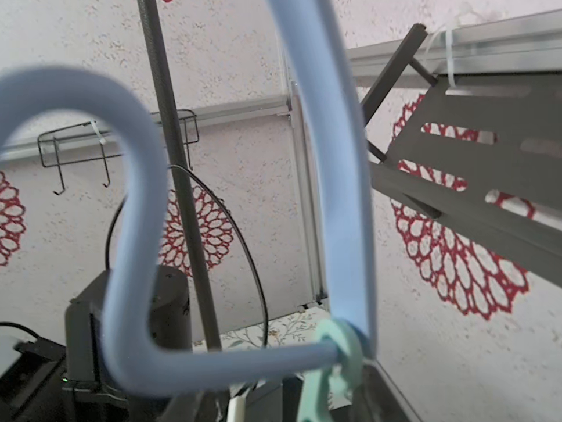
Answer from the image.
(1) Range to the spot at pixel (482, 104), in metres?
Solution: 0.250 metres.
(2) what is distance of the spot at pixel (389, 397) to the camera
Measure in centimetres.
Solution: 8.5 centimetres.
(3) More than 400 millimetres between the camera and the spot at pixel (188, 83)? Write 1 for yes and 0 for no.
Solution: 1
